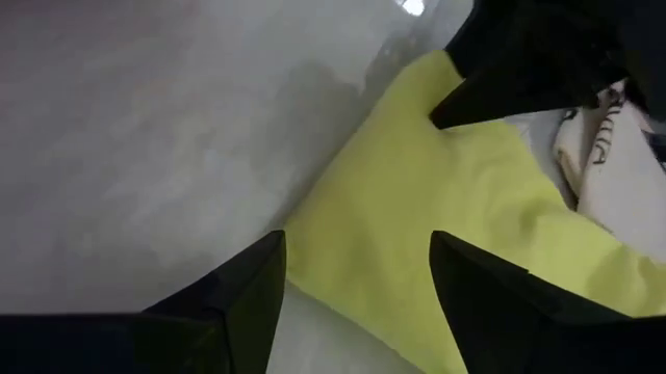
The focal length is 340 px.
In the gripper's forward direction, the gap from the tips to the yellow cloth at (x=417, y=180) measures 0.087 m.
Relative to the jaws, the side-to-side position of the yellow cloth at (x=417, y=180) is 0.036 m to the right.
